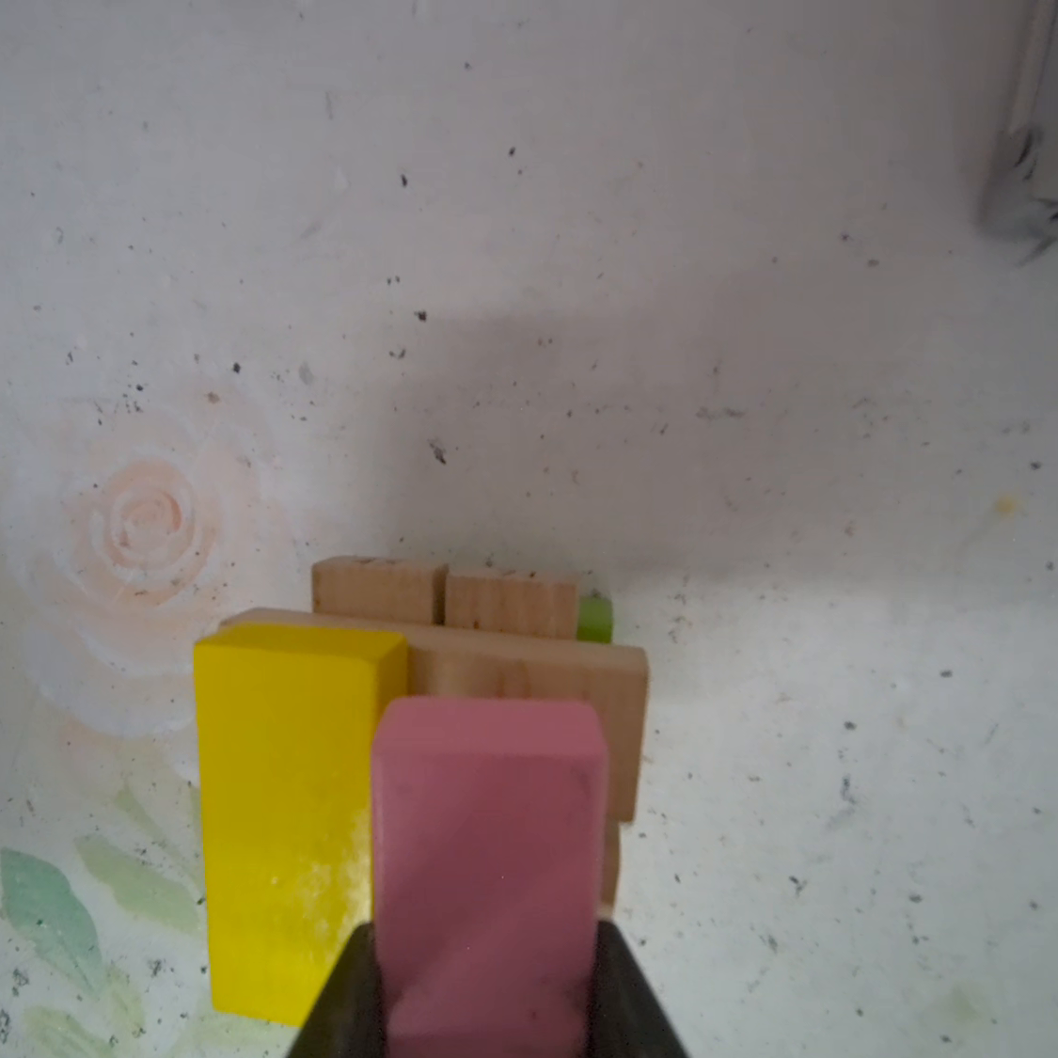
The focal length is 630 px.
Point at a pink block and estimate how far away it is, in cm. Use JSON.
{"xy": [486, 773], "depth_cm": 7.6}
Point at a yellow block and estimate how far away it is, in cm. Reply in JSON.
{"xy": [292, 687], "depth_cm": 9.3}
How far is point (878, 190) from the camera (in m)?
0.132
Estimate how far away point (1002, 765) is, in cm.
14.5
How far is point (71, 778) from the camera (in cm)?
19.7
